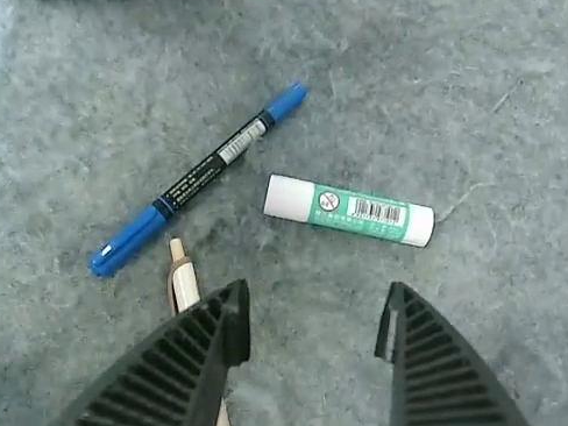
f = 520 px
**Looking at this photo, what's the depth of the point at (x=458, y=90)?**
29.2 cm

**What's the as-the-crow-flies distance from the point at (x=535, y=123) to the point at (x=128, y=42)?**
22.8 cm

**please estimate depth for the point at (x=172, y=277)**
24.5 cm

